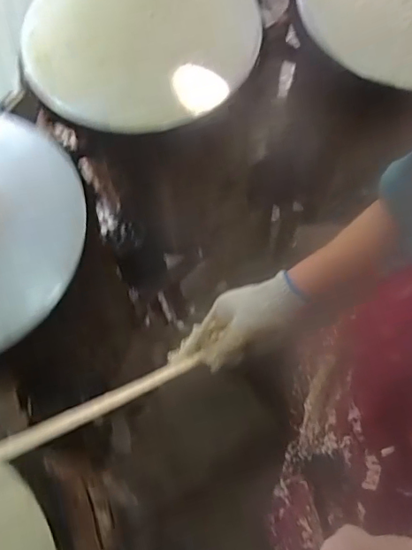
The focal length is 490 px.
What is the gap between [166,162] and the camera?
1.028 m

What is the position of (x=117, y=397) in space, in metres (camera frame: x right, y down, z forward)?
(-0.096, 0.135, 0.541)

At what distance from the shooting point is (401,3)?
0.845m

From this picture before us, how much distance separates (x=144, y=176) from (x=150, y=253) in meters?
0.218

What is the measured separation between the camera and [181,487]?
1.302 m

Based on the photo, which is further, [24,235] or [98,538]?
[98,538]

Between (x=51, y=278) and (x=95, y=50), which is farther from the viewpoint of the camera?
(x=95, y=50)

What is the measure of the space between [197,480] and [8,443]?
2.957 feet

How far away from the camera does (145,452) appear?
4.392 ft

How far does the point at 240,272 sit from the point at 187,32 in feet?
2.683

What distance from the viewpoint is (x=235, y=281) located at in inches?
59.44

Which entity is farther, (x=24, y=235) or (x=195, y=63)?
(x=195, y=63)

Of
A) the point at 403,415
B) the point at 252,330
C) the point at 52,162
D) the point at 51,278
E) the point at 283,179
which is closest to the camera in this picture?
the point at 403,415

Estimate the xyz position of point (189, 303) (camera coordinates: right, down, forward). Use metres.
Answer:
(-0.046, 0.088, 1.473)

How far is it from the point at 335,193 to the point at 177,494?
2.857ft

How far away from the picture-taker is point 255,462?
134.5 centimetres

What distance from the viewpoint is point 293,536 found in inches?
29.35

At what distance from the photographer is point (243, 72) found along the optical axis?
2.558 ft

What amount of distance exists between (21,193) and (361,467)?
0.590 m

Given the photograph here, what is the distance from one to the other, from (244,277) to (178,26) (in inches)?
32.80

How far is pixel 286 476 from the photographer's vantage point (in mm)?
857

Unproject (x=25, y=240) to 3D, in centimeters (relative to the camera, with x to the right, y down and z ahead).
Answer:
(-25.3, -4.7, 71.1)

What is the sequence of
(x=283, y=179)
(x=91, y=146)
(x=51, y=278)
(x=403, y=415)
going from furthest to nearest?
(x=283, y=179)
(x=91, y=146)
(x=51, y=278)
(x=403, y=415)
